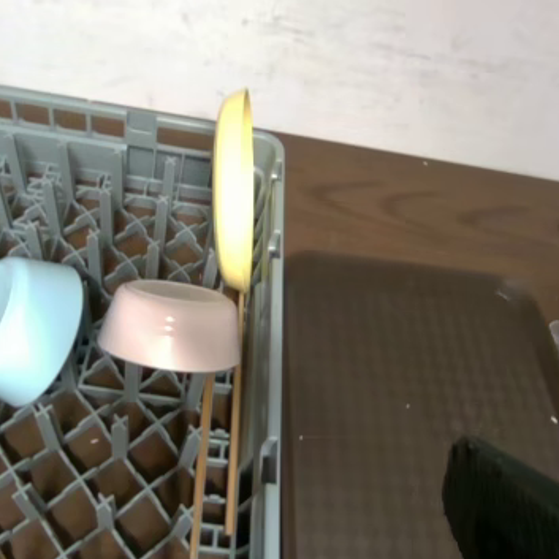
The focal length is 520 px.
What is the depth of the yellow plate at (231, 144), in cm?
42.6
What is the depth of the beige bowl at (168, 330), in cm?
40.1
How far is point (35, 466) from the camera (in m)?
0.416
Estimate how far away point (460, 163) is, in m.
0.703
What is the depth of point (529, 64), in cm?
58.4
